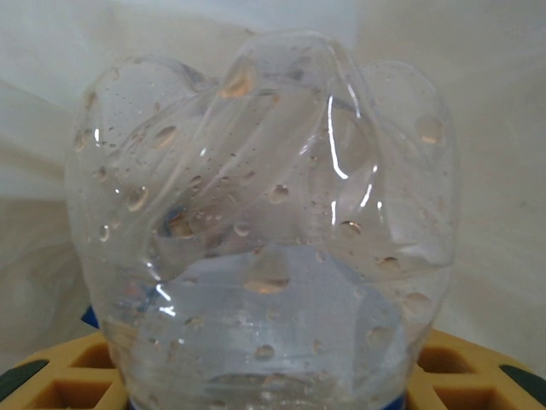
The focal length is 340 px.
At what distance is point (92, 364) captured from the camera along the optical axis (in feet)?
0.217

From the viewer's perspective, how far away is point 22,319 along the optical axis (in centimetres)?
22.4

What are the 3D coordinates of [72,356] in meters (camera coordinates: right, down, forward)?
(-0.039, 0.030, 0.065)

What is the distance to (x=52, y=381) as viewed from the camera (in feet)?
0.188

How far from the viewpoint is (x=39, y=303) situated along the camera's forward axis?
0.240m

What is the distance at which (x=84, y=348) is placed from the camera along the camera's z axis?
69 mm

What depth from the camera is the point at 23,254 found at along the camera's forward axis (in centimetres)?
21.7

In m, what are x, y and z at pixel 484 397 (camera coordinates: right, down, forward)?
(0.035, 0.032, 0.055)

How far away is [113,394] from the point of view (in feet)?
0.188

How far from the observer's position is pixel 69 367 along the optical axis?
0.202 feet

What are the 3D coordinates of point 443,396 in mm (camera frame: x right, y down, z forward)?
(29, 32, 56)

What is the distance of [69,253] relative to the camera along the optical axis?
10.05 inches
